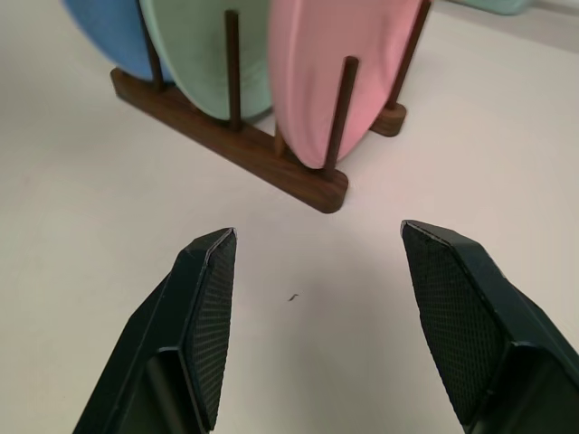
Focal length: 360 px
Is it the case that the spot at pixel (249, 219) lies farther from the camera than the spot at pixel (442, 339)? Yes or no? yes
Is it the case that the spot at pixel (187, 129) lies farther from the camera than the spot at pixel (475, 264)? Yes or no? yes
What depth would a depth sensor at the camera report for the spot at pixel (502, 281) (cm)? 6.6
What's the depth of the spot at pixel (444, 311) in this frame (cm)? 7.5
